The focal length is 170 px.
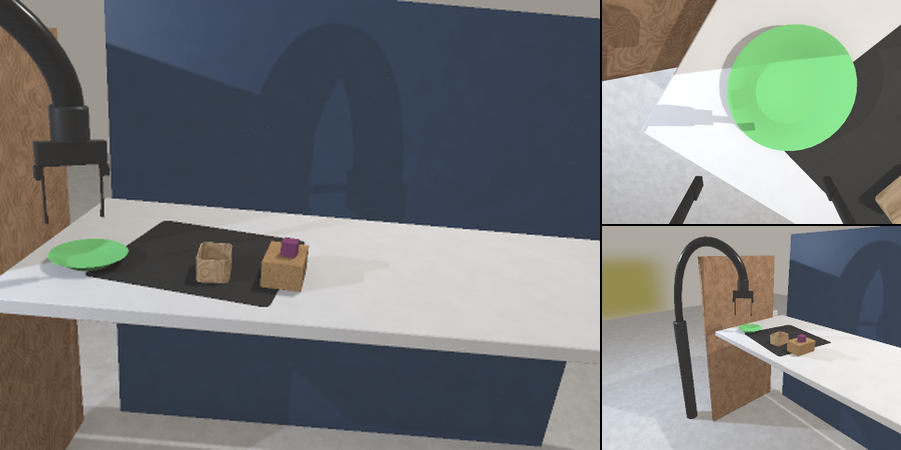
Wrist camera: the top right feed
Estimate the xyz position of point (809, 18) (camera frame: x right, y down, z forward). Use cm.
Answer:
(6.7, -10.7, 18.7)

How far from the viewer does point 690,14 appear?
1.346 ft

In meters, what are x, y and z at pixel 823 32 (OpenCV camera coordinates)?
(0.075, -0.084, 0.172)

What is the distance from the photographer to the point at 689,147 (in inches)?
10.21

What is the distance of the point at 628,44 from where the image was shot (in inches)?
11.80

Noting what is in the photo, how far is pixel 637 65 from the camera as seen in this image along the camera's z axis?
360 millimetres

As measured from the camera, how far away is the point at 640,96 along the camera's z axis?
3.678 ft

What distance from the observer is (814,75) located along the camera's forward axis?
0.204m

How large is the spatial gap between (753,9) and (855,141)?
0.737ft

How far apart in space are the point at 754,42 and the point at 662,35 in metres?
0.282

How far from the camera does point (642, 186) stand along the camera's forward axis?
1.391 meters

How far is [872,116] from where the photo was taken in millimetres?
220

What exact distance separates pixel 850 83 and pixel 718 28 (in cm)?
16.9

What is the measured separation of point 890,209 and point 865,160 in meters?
0.081

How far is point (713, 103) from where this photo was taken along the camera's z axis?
231 mm

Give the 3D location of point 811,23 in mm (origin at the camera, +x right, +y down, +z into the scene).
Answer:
(69, -102, 189)
